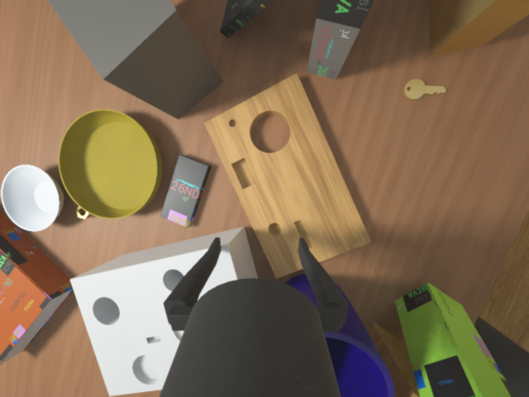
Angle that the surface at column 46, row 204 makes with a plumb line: 90°
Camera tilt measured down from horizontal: 81°
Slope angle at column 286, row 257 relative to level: 0°
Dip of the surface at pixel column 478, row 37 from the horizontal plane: 90°
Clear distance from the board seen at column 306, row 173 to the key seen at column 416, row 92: 9 centimetres
